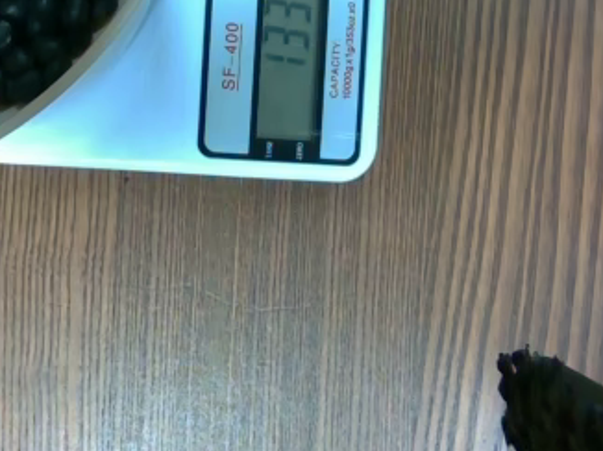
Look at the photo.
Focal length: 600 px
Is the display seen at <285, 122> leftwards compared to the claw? no
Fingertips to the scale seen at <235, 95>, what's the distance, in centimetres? approximately 11.9 cm
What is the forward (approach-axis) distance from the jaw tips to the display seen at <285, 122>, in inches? approximately 4.6 in
